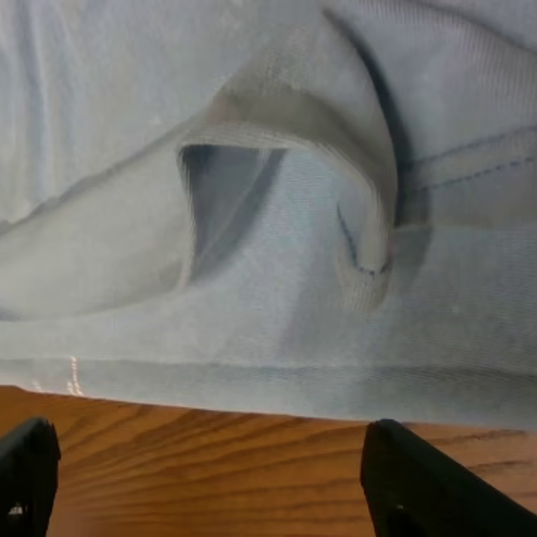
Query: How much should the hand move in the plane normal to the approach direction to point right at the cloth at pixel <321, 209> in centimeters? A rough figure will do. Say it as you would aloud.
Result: Three centimetres right / three centimetres up
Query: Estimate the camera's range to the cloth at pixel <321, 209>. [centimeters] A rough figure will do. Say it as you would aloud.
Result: Fourteen centimetres
